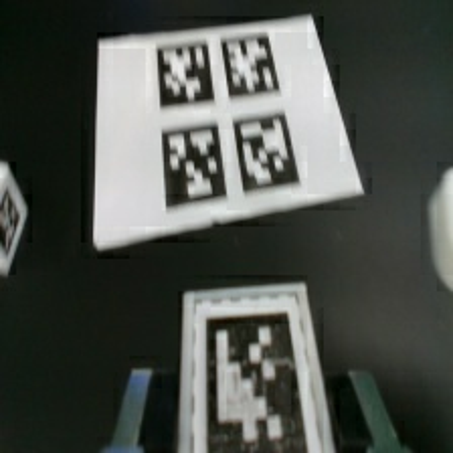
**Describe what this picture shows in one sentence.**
A white sheet with four black-and-white square markers lies on a dark surface, with another framed marker in the foreground between two gripper fingers and white objects partly visible at the left and right edges.

**Quick question, how long is the marker board at (219,126)? Use metres. Use a full sentence.**
Tip to tip, the marker board at (219,126) measures about 0.21 meters.

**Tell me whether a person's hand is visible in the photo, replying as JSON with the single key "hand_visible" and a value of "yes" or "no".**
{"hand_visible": "no"}

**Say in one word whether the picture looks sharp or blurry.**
Blurry

